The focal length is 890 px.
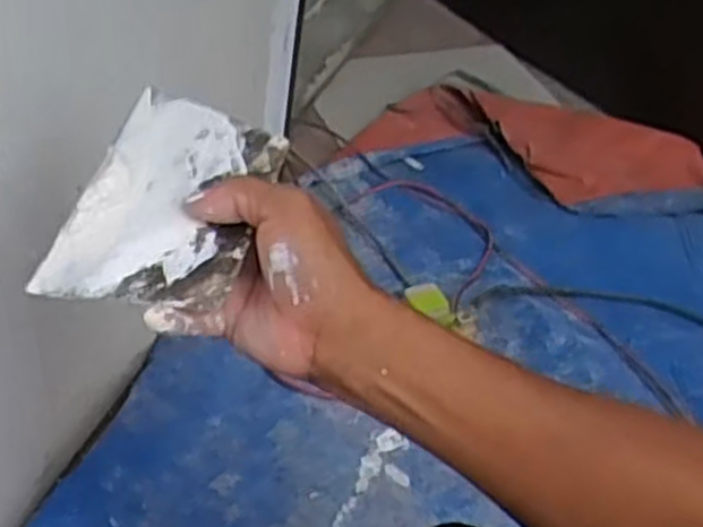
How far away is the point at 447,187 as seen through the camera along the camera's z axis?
1.33 meters

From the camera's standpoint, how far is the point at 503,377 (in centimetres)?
42.3

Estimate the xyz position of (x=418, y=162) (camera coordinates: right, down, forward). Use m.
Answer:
(0.099, -0.151, 1.332)

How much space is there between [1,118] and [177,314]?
193 mm

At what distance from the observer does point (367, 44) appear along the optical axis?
160.1 cm

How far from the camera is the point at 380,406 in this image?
1.408 ft

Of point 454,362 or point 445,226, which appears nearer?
point 454,362

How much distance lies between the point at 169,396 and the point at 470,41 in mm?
1042

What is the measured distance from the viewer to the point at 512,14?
5.785 feet

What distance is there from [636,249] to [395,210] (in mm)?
324

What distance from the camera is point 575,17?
1.65m

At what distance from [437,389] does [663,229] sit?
0.87 metres

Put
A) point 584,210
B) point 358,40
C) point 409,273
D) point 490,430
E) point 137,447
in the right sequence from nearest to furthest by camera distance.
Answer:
point 490,430 < point 137,447 < point 409,273 < point 584,210 < point 358,40

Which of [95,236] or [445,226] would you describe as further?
[445,226]

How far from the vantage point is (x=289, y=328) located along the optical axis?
0.43 meters

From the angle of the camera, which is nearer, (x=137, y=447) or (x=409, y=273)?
(x=137, y=447)

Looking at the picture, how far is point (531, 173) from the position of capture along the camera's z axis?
4.198ft

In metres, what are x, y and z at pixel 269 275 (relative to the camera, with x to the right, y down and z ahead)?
(-0.040, 0.006, 0.431)

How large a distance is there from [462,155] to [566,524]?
951 mm

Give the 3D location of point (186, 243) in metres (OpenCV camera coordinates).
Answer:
(-0.084, -0.010, 0.451)

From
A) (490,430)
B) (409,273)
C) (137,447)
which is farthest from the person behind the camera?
(409,273)

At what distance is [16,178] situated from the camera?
56.6cm

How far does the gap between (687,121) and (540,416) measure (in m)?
1.23
